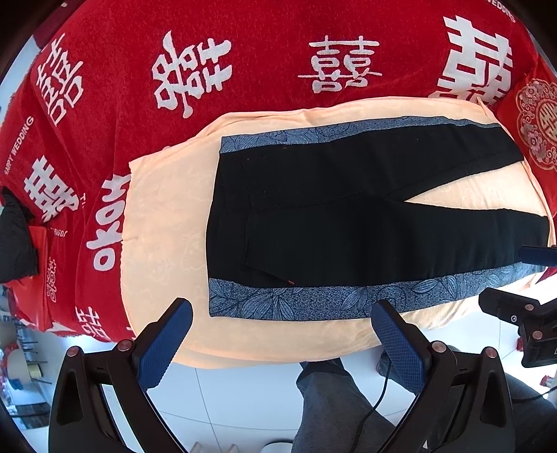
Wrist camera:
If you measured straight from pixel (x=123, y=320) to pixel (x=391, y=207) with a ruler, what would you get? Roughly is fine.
Straight line: 592 mm.
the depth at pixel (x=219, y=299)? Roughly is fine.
Pixel (x=219, y=299) sits about 319 mm away.
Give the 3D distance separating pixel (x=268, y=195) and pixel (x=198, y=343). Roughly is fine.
Straight line: 297 mm.
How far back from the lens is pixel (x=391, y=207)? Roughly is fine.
309 mm from the camera.
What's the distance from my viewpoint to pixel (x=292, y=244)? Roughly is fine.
Close to 328 mm.
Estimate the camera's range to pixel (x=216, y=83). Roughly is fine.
About 350 mm.
